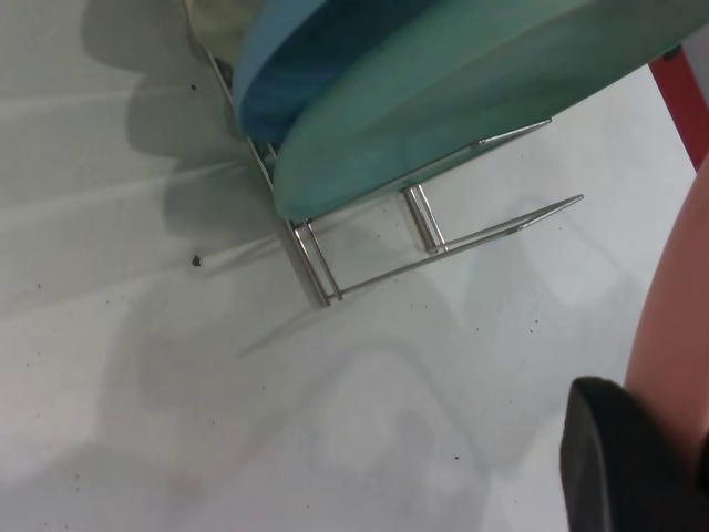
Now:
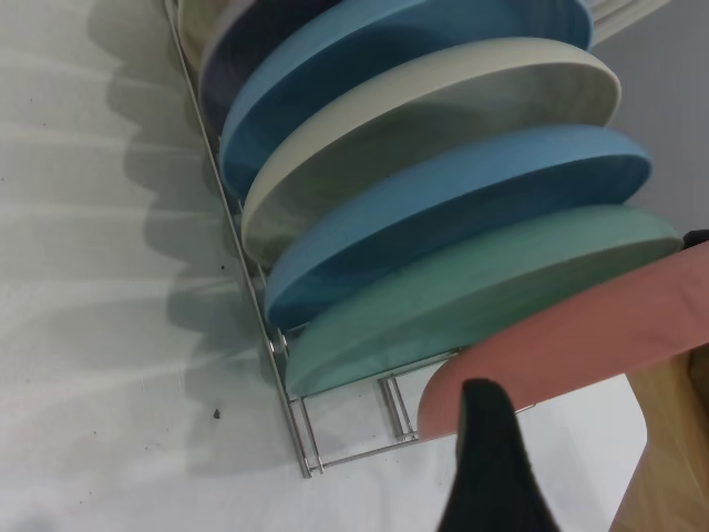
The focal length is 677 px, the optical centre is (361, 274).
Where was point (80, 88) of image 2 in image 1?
out of view
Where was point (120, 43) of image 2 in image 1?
out of view
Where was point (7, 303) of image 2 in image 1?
out of view
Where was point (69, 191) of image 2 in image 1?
out of view
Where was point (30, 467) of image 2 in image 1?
out of view
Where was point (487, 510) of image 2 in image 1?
on the gripper
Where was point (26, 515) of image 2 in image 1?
out of view
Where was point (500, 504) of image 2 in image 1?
on the gripper
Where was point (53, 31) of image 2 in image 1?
out of view
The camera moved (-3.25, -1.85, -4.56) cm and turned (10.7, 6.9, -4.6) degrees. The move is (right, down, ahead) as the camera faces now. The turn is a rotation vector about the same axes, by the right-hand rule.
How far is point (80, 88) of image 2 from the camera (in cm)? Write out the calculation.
Match in image 1: out of view, so can't triangulate
Estimated depth: about 29.2 cm
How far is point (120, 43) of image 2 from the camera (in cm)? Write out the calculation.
Match in image 1: out of view, so can't triangulate
Estimated depth: about 31.3 cm
